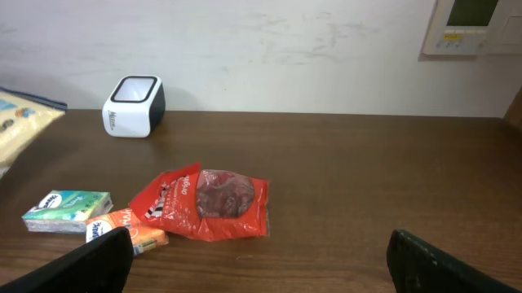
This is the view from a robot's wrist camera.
- Gripper needs clearance from the red bag at pixel 205,204. Right or left?
= right
- Straight-line distance from the fingertips of the gripper to the packet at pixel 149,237: greater than 100 mm?
= Yep.
